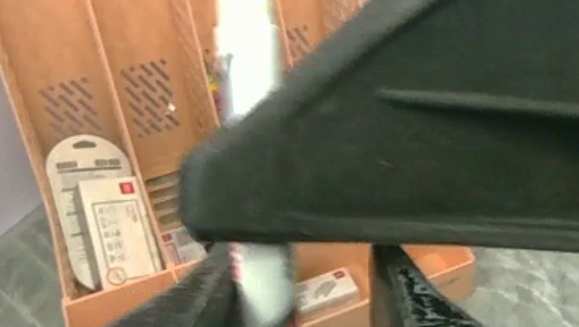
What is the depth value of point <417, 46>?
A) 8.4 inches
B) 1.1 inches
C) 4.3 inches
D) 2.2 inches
C) 4.3 inches

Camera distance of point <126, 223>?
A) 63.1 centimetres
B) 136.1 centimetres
A) 63.1 centimetres

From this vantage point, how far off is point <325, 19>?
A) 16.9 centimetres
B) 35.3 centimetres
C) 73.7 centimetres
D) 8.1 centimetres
C) 73.7 centimetres

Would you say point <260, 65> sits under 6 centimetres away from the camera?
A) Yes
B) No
B) No

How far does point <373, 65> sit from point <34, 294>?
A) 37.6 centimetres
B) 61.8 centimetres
B) 61.8 centimetres

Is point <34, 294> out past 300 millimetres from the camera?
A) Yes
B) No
A) Yes

